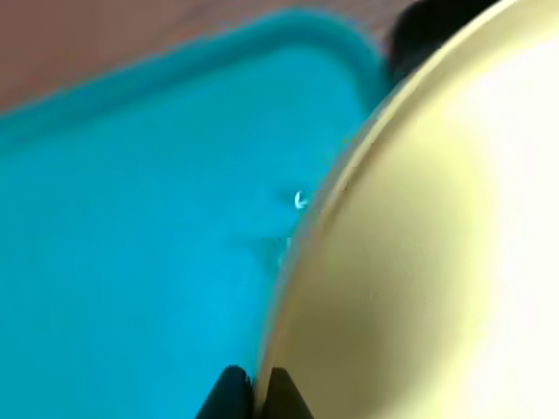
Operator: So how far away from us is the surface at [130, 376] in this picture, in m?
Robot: 0.263
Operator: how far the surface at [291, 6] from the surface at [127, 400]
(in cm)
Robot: 24.0
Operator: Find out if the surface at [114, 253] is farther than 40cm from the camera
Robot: no
